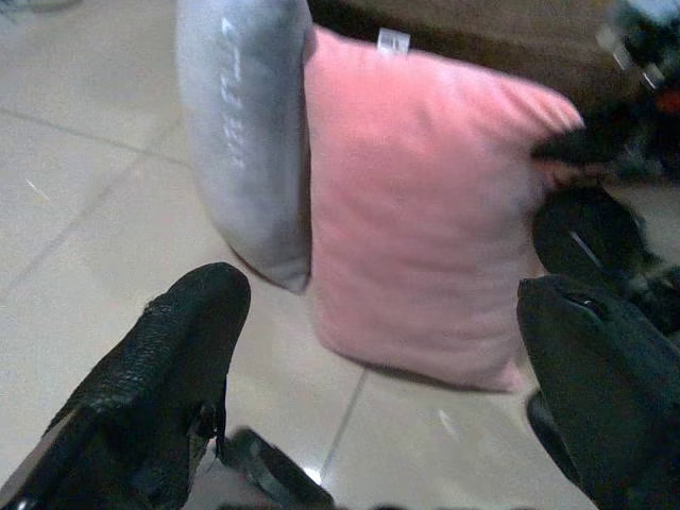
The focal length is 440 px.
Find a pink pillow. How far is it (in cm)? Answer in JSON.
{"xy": [428, 188], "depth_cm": 36.5}
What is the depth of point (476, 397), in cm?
56.3
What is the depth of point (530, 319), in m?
0.096
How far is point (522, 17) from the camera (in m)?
0.349
